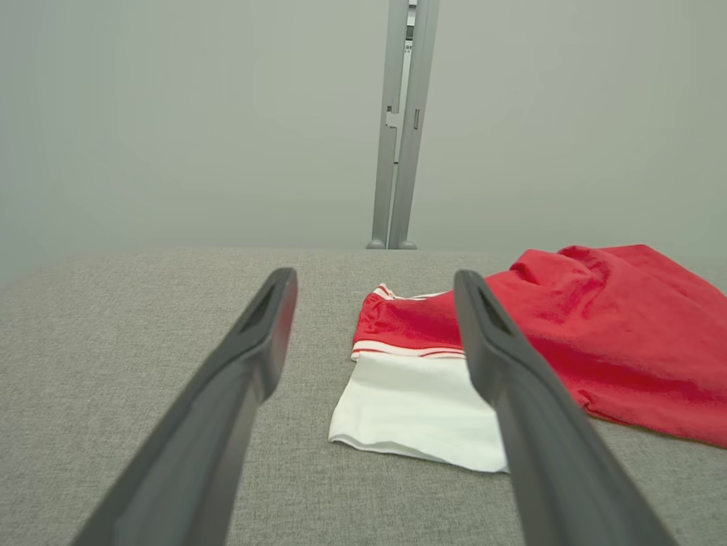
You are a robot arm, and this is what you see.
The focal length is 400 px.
**Question:** the spot at (613, 393) or the spot at (525, 214) nearer to camera
Answer in a sentence.
**Answer:** Out of the spot at (613, 393) and the spot at (525, 214), closest to the camera is the spot at (613, 393).

**Question:** depth check: the spot at (352, 534) beyond the spot at (691, 6)? (yes/no)
**Answer:** no

**Question:** Give me the depth of the spot at (577, 311). Answer in a sentence.
**Answer:** The distance from the camera to the spot at (577, 311) is 314 millimeters.

**Question:** Tell me the distance from the viewpoint to the spot at (518, 18). Answer in a sentence.
**Answer:** In camera coordinates, the spot at (518, 18) has a depth of 658 millimeters.

**Question:** Q: distance between the spot at (577, 311) and the spot at (613, 393)? Answer in a sentence.
**Answer:** The direct distance between the spot at (577, 311) and the spot at (613, 393) works out to 64 millimeters.

